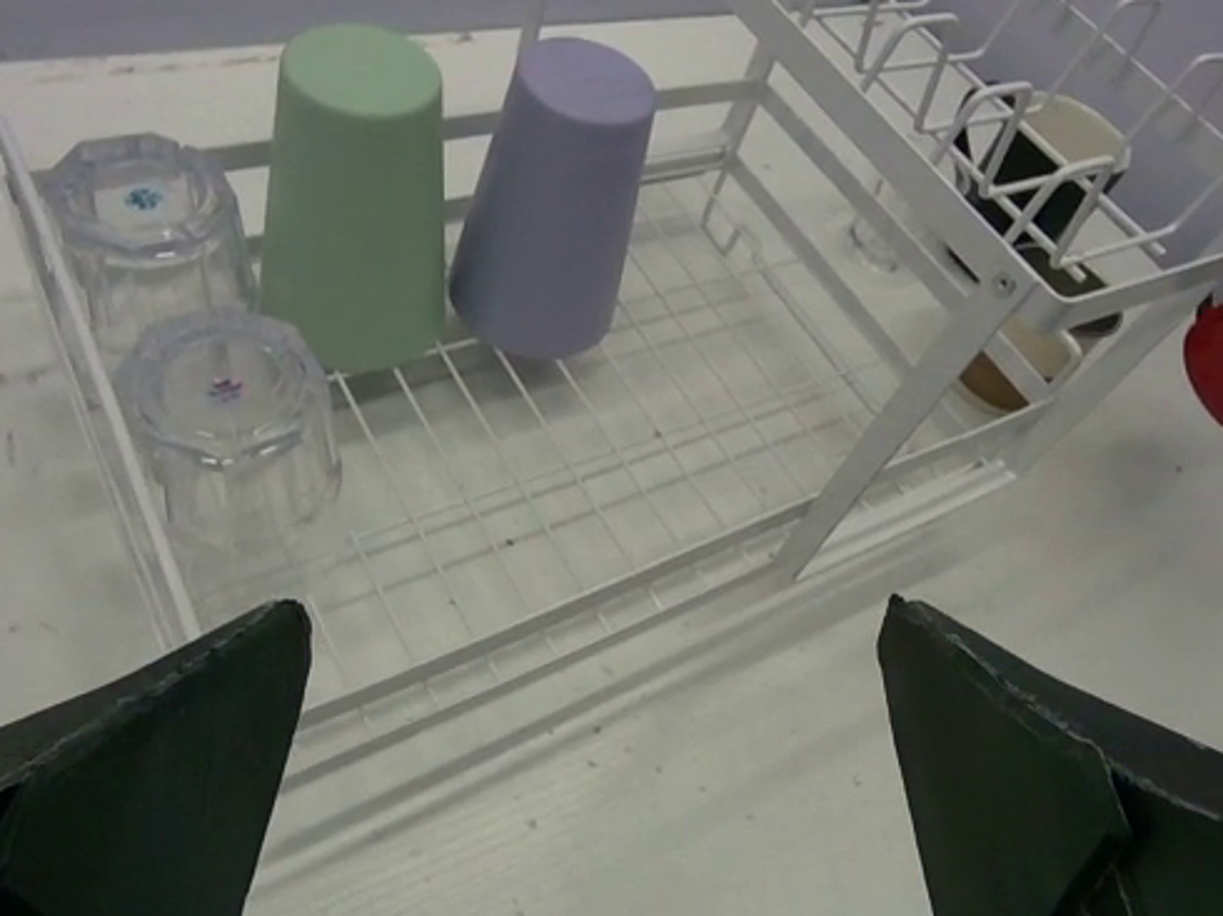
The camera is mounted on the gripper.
(1) Would a gripper nudging the green tumbler at column 355, row 220 straight to the image's closest side edge push it left or right?
Solution: left
(2) Which half of the photo, left or right, would you crop off to get rid of the green tumbler at column 355, row 220?
Solution: left
